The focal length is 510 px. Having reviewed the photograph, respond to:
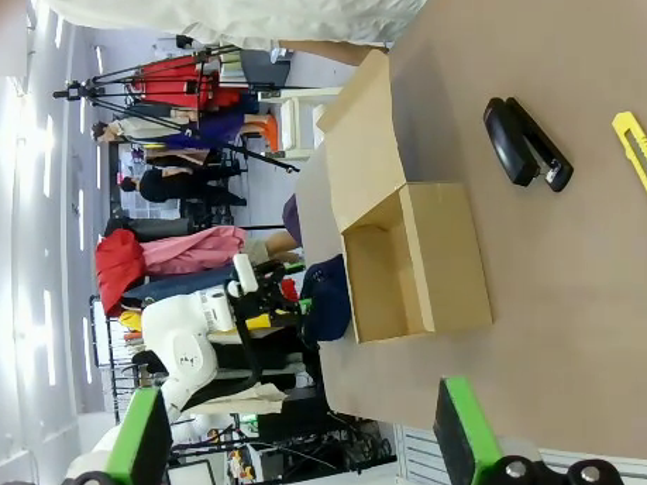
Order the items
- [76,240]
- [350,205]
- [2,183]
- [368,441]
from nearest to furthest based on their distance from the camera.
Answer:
[350,205] → [368,441] → [2,183] → [76,240]

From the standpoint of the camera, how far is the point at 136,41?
559.6 cm

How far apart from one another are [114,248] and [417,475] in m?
1.653

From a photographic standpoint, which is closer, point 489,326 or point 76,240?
point 489,326

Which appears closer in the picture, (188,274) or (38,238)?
(188,274)

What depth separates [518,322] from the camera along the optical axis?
0.546 meters

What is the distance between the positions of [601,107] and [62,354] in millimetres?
6409

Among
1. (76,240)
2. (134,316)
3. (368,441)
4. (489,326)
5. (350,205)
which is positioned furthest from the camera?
(76,240)

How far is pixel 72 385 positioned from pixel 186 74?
4.360 metres

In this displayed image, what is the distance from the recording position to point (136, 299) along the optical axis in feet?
6.875

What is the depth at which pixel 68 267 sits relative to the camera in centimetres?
606.1

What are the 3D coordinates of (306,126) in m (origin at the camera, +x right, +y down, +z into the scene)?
(-0.099, -0.708, 3.047)

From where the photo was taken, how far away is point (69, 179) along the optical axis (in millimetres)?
5755

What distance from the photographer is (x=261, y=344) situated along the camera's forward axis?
7.142ft

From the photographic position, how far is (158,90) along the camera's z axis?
419.0 cm

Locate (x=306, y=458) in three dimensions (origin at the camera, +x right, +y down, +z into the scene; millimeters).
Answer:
(-97, 1390, 3074)

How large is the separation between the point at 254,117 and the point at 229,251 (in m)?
2.597

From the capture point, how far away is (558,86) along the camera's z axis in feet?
1.485

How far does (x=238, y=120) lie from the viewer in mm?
4541

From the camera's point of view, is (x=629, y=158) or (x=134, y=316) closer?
(x=629, y=158)

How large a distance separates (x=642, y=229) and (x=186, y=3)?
63.9 cm

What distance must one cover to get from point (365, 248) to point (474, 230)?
24.1 centimetres

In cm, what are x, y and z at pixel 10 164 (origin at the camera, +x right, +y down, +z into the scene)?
(-284.7, -72.6, 400.6)
